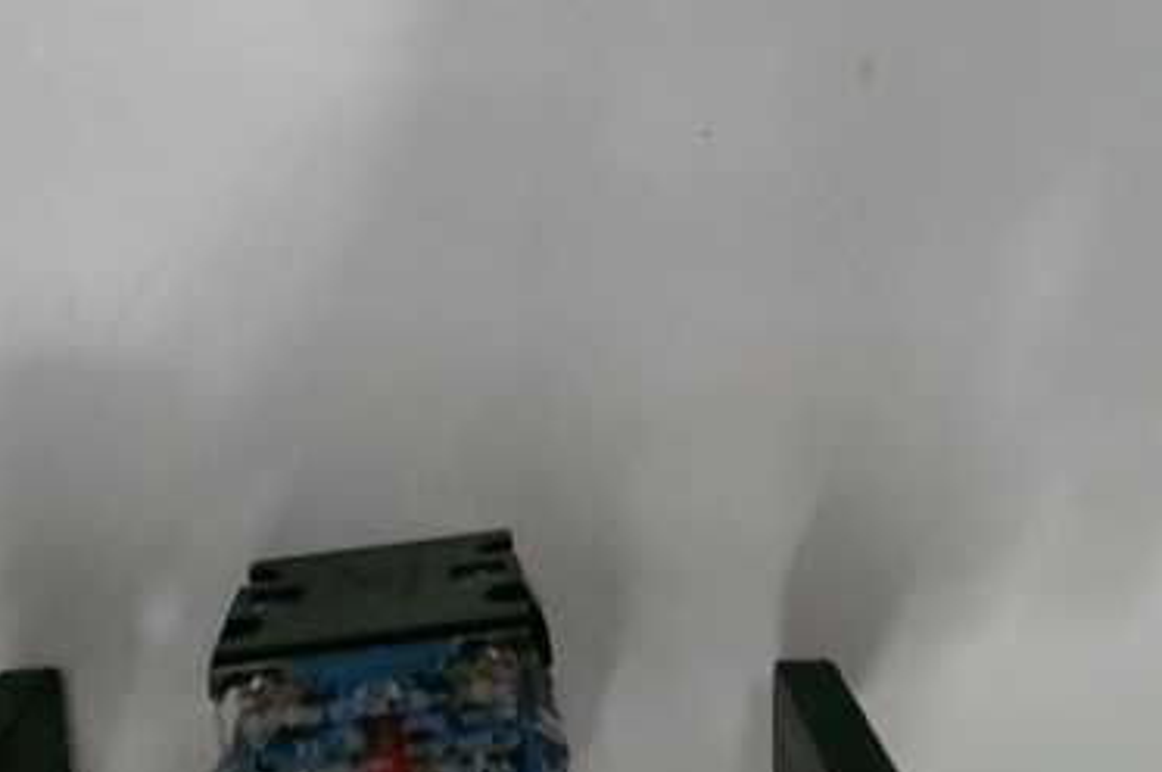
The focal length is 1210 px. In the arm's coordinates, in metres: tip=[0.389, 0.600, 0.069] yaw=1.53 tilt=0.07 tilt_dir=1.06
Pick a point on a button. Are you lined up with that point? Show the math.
Button: at (390, 761)
Spot straight below the gripper: (419, 689)
Error right in the image ≈ -0.004 m
Error up in the image ≈ 0.013 m (measured parallel to the ground, though from here the point appears below the landing spot)
Image right, in the arm's axes = (cos(yaw), sin(yaw)) = (cos(1.53), sin(1.53)) = (0.041, 0.999)
Image up, in the arm's axes = (-sin(yaw), cos(yaw)) = (-0.999, 0.041)
Move = error right · image right + error up · image up = -0.004 · (0.041, 0.999) + 0.013 · (-0.999, 0.041) = (-0.013, -0.003) m
Goal = tip + move = (0.389, 0.600) + (-0.013, -0.003) = (0.376, 0.597) m
Length of the move = √((-0.013)² + (-0.003)²) = 0.013 m
Lined up (within 0.02 m)? 0.013 < 0.02, so yes
